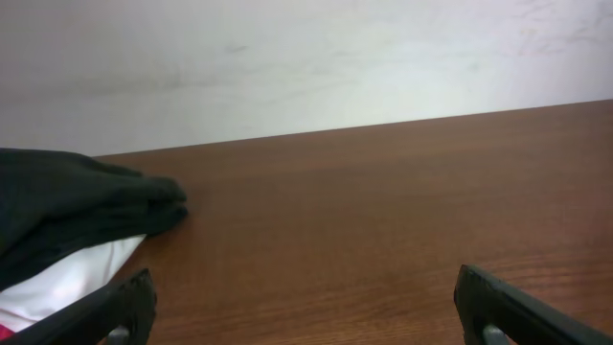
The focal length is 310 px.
Query: how far is the white cloth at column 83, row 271 in front of gripper along the direction its pointing
(Unit: cm)
Result: 14.4 cm
Query: How much left-right adjustment before the fingers are lined up with the black garment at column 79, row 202, in cm?
Result: 20.6 cm to the left
Query: Is the white cloth left or right of the gripper, and by how much, in cm?
Result: 20.6 cm to the left
Query: how far do I still have to push forward to be even with the black garment
(Unit: cm)
Result: 16.8 cm
